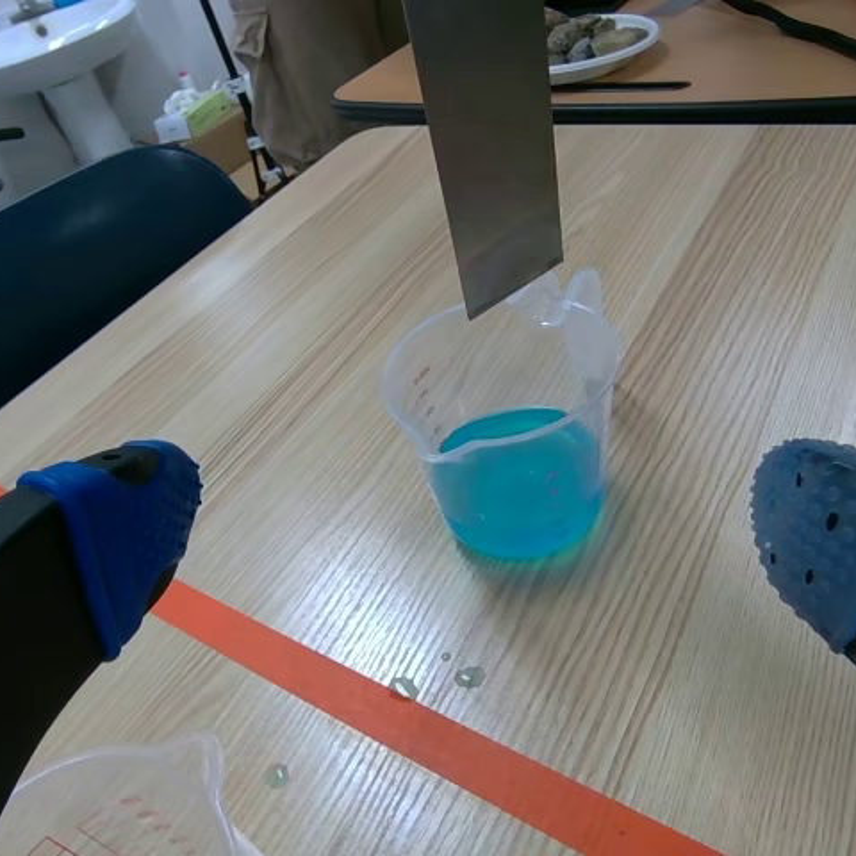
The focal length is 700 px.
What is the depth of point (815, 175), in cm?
47.5
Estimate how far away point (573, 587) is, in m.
0.294
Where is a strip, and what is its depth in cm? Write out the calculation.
Position in the image: (519, 785)
Edges: (418, 762), (442, 716)
Apparent size = √((442 - 418)² + (762 - 716)²) = 52 px
True size ≈ 1.9 cm
Distance = focal length · true size / apparent size = 700 · 1.9 / 52 = 25.6 cm
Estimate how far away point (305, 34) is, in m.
1.065
